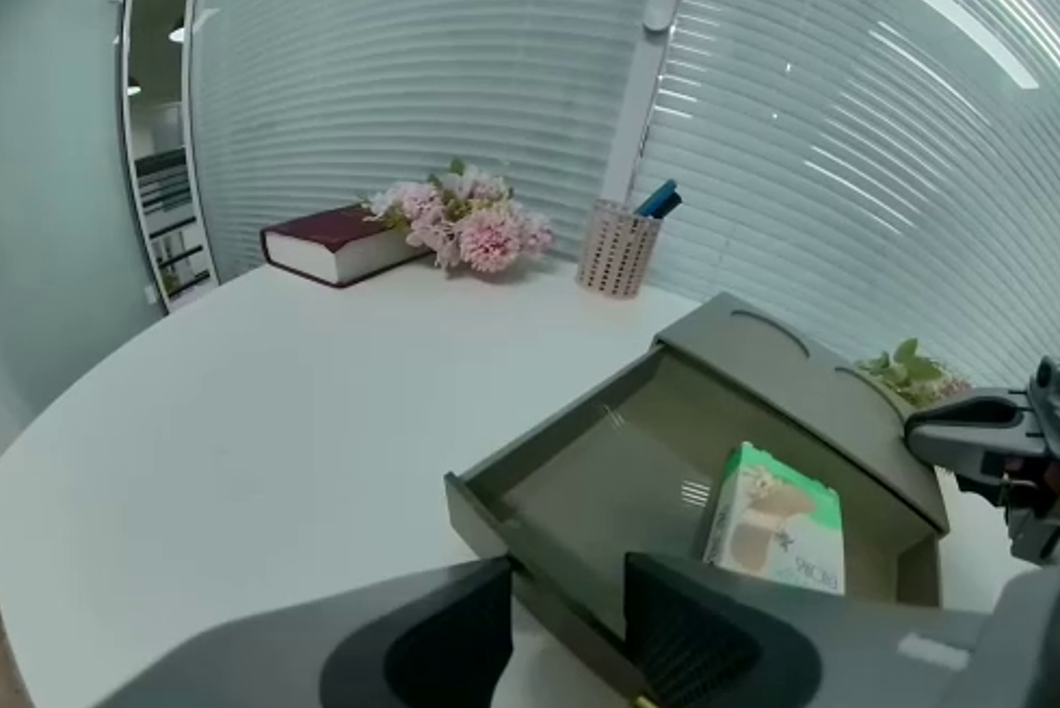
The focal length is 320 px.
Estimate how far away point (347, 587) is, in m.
0.11
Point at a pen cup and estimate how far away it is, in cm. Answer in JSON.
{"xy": [621, 252], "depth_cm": 33.3}
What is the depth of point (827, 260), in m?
0.38
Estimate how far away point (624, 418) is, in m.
0.17
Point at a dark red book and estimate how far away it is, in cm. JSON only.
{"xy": [340, 243], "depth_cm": 25.4}
